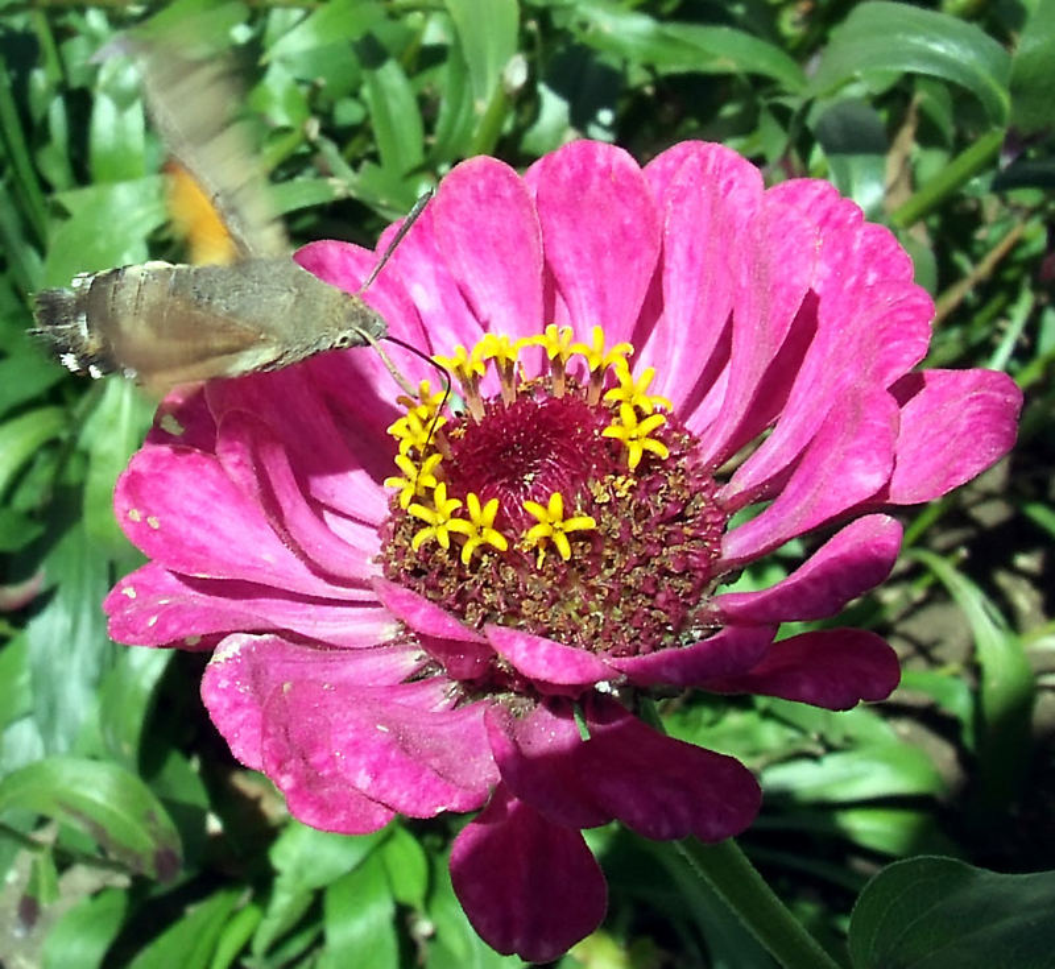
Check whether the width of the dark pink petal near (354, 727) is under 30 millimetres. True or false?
True
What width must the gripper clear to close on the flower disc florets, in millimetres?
Approximately 27 millimetres
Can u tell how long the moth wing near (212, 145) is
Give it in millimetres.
Approximately 18 millimetres
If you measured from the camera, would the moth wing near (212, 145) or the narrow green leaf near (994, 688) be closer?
The moth wing
